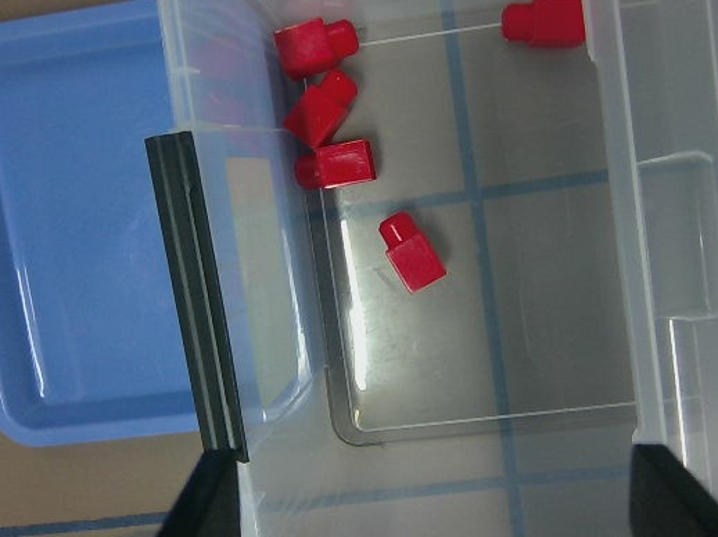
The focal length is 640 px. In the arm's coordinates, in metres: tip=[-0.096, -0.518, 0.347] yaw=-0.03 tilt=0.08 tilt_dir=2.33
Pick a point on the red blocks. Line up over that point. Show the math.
Red blocks: at (412, 249)
Spot straight below the gripper: (425, 282)
Offset right in the image ≈ -0.009 m
Offset up in the image ≈ 0.024 m
Image right, in the arm's axes = (cos(yaw), sin(yaw)) = (cos(-0.03), sin(-0.03)) = (1.000, -0.030)
Image up, in the arm's axes = (-sin(yaw), cos(yaw)) = (0.030, 1.000)
Move = offset right · image right + offset up · image up = -0.009 · (1.000, -0.030) + 0.024 · (0.030, 1.000) = (-0.008, 0.024) m
Goal = tip + move = (-0.096, -0.518) + (-0.008, 0.024) = (-0.104, -0.494) m
Distance to move = √((-0.008)² + 0.024²) = 0.025 m
Lined up before moving (within 0.02 m)? 0.025 ≥ 0.02, so no
